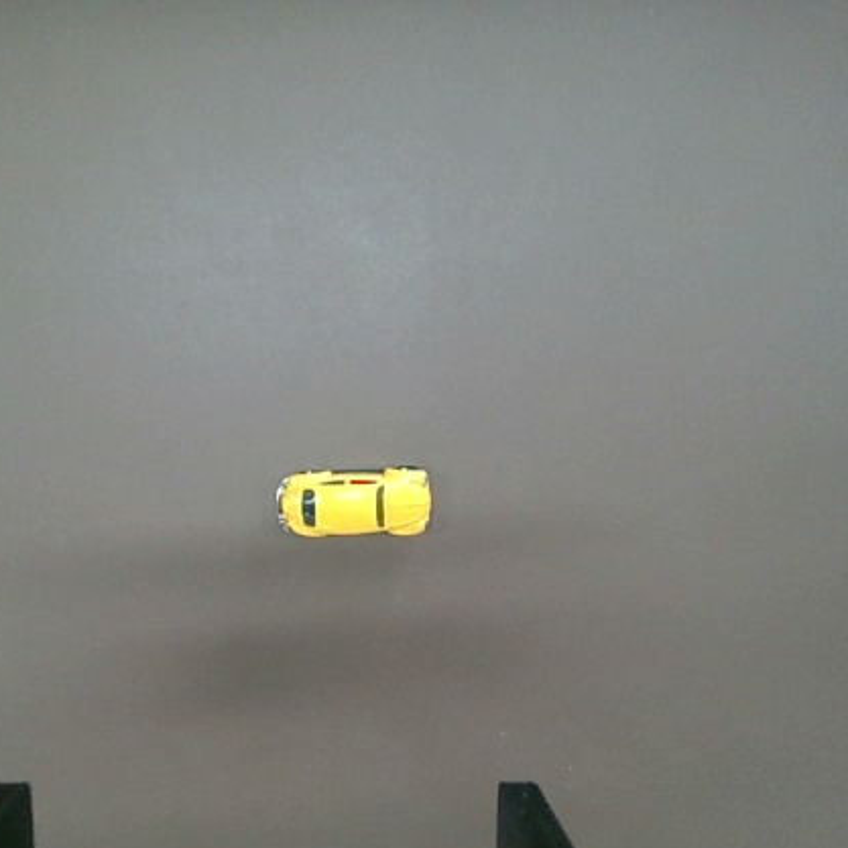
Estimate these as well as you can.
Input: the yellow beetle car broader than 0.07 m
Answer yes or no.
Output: No.
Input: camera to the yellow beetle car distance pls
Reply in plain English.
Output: The yellow beetle car sits about 0.548 m away.
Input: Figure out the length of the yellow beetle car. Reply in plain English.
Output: I make the yellow beetle car about 0.108 m.
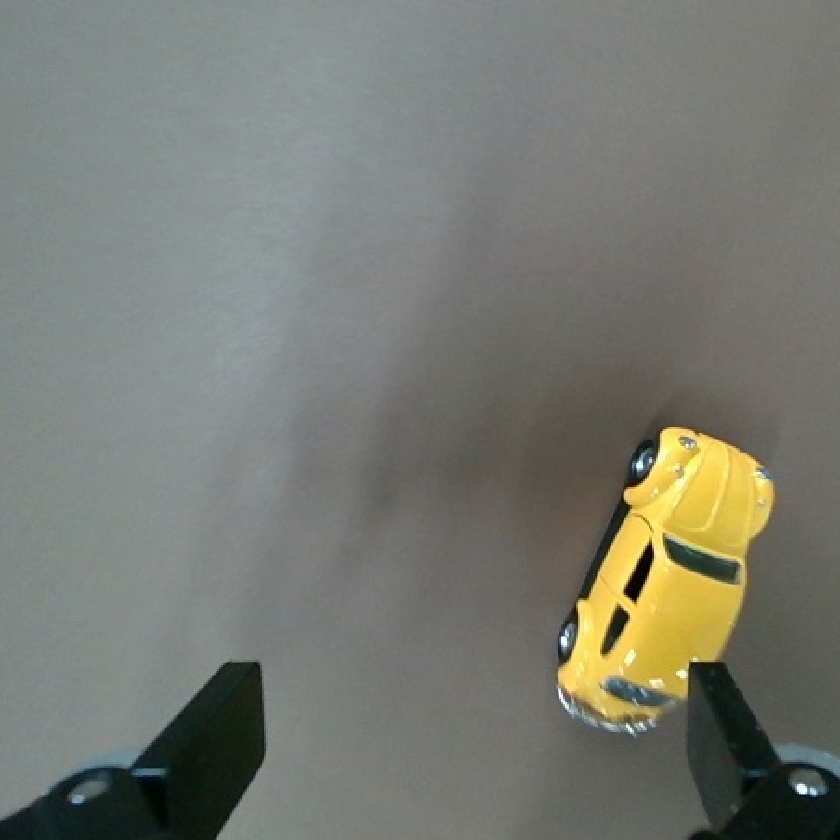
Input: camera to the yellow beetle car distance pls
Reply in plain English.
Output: The yellow beetle car sits about 0.233 m away.
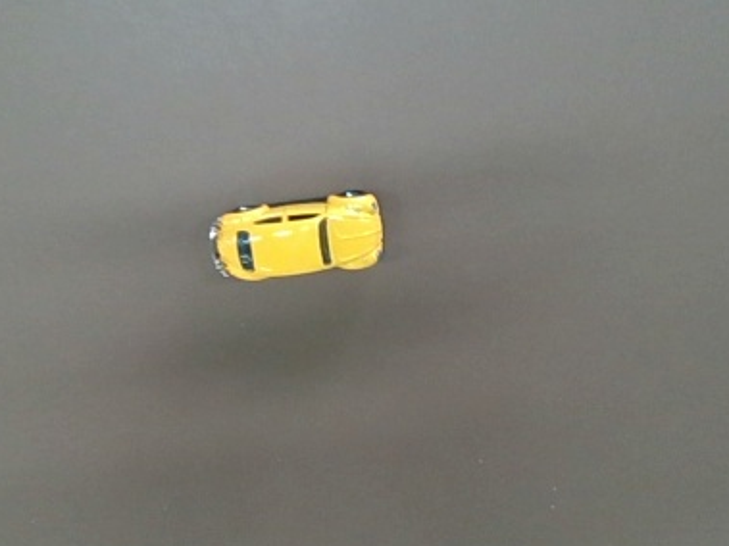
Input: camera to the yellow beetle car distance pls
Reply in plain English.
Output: The yellow beetle car sits about 0.464 m away.
